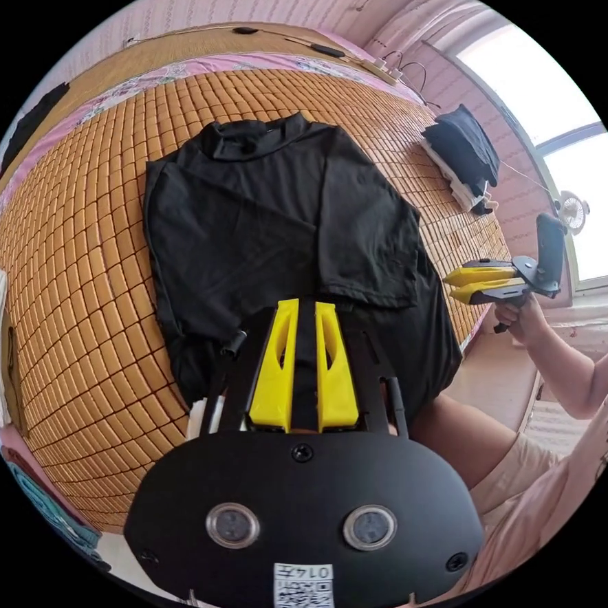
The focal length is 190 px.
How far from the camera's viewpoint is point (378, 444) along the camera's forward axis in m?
0.046

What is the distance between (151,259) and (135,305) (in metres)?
0.059

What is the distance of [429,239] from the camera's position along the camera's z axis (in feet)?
1.157

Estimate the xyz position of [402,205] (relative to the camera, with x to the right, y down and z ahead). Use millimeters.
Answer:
(189, -188, 314)

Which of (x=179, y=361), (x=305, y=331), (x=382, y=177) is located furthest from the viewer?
(x=382, y=177)

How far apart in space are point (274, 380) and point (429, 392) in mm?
403

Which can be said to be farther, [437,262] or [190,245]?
[437,262]

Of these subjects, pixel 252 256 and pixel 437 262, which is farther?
pixel 437 262

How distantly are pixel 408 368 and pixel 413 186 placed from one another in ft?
1.338

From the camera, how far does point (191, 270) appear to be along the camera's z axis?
0.201 metres

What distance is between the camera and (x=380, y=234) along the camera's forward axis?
0.946 ft

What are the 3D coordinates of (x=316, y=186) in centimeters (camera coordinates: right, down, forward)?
(1.8, -18.8, 27.5)

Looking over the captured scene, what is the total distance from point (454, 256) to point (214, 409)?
1.794 feet

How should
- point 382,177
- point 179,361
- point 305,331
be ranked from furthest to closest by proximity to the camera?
point 382,177 > point 305,331 > point 179,361

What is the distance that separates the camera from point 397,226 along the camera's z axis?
0.977 ft

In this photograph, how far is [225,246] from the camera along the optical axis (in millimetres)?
223

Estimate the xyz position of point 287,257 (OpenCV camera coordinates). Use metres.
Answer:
(-0.022, -0.059, 0.243)

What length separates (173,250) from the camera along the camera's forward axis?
7.73 inches

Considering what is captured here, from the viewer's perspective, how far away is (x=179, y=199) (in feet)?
0.657

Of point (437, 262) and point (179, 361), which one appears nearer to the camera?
point (179, 361)

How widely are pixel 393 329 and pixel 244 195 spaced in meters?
0.300

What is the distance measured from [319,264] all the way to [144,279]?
0.749 feet

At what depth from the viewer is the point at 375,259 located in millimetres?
283
